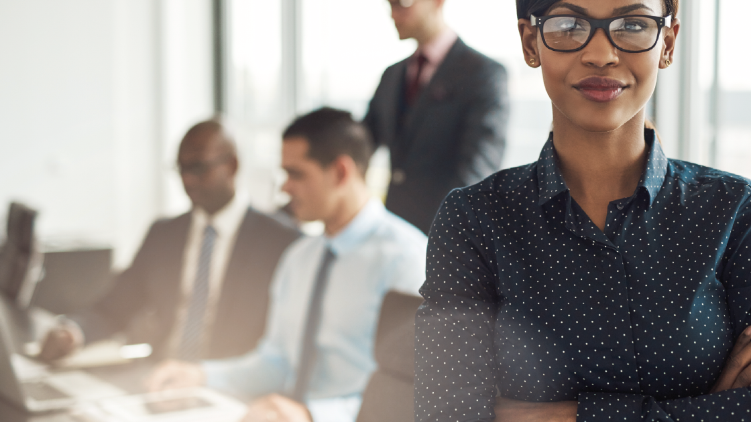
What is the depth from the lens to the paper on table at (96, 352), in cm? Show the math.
Edge pixels: (52, 362), (152, 349)
True size across the view ≈ 29.2 cm
Size in pixels = √((152 − 52)² + (362 − 349)²) = 101 px
Focal length ≈ 770 px
Distance from the camera = focal length × true size ÷ size in pixels = 770 × 29.2 ÷ 101 = 222.6 cm
